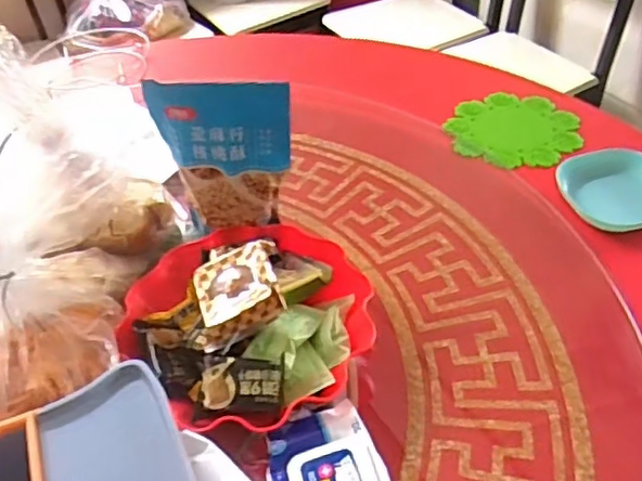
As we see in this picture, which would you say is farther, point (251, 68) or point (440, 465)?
point (251, 68)

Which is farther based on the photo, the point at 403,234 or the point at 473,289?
the point at 403,234

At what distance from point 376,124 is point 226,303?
1.487 ft

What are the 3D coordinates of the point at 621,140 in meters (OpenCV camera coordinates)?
(0.390, -0.130, 0.830)

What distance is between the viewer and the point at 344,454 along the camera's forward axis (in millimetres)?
516

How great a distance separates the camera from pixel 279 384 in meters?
0.548

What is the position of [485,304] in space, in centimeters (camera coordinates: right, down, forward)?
(17.1, 6.7, 66.8)

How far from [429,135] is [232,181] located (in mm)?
341

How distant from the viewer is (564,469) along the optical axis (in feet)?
1.768

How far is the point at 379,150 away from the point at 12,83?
47.4 cm

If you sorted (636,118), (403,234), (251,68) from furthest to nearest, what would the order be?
(636,118) → (251,68) → (403,234)

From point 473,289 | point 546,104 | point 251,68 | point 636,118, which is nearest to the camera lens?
point 473,289

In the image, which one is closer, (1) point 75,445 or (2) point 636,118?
(1) point 75,445

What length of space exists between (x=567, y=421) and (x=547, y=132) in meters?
0.431

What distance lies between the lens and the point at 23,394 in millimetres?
551

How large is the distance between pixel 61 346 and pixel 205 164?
225 millimetres

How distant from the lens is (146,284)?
2.147 feet

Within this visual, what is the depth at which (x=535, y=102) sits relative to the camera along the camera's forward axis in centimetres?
92.9

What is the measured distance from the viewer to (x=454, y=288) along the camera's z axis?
686 millimetres

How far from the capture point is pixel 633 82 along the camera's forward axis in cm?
164.9

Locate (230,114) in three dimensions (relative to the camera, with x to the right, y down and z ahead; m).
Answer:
(-0.091, -0.127, 0.642)

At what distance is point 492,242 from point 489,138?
199 millimetres

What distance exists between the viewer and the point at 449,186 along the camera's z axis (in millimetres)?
847
